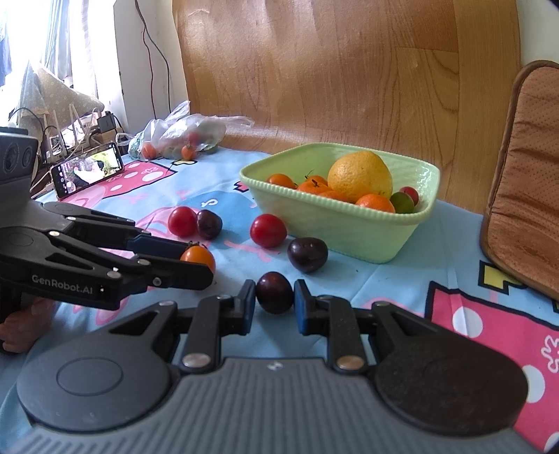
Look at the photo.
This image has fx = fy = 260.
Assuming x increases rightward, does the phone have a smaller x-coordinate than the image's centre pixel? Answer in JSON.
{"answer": "yes"}

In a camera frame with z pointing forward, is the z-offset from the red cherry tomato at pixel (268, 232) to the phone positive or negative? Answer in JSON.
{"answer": "positive"}

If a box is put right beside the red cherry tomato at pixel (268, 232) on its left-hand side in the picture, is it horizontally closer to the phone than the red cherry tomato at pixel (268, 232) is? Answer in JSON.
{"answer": "yes"}

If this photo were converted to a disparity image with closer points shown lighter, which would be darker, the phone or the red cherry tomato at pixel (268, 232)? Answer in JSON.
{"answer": "the phone"}

